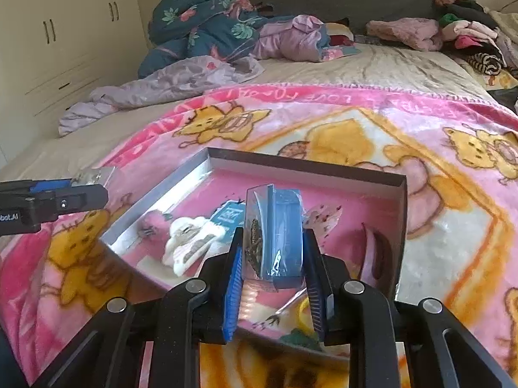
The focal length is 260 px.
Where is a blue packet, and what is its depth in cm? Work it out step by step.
Pixel: (283, 233)
Edges: (244, 236), (303, 236)
Apparent size = 303 − 244 = 59 px
Actual size ≈ 2.6 cm
Depth = focal length × actual size / apparent size = 260 × 2.6 / 59 = 11.5 cm
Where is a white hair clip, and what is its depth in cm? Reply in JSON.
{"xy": [191, 242], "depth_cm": 25.7}
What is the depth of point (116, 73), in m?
2.198
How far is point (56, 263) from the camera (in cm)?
25.4
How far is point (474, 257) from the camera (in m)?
0.210
